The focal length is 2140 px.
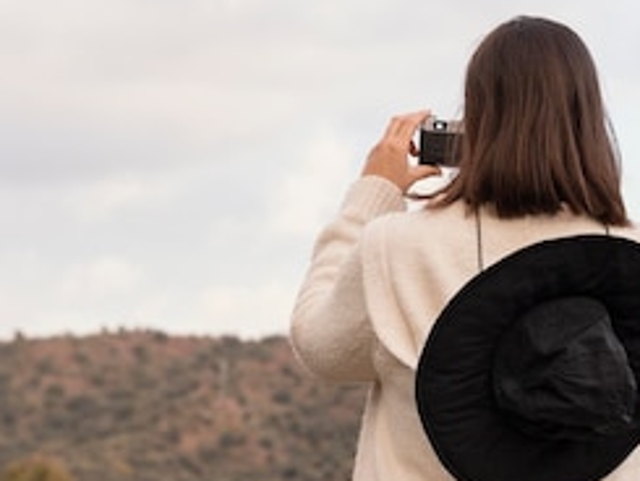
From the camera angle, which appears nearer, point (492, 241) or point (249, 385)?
point (492, 241)

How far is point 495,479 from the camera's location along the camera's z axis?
12.1ft

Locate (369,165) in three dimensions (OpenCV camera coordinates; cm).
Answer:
(9, -14, 405)

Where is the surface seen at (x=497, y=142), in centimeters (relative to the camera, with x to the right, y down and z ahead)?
(31, -17, 372)

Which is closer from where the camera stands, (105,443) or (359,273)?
(359,273)

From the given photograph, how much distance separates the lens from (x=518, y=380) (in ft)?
12.1

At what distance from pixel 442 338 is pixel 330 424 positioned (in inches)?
1468

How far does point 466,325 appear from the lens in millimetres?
3697

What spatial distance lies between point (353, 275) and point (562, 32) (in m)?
0.57

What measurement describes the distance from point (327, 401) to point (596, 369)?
3941 centimetres

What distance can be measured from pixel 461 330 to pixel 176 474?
122ft

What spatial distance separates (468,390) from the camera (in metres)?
3.71

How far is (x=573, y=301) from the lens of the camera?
12.3 feet

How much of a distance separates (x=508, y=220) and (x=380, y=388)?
39 cm

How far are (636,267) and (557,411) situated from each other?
319mm

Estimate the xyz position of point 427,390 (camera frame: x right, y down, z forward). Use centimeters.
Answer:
(19, 26, 370)

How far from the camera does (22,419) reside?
47.0 meters

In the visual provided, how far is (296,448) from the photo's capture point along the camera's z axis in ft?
133

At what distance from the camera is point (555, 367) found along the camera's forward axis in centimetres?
367

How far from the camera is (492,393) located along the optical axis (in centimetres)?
372

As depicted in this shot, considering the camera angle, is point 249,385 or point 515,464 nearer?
point 515,464
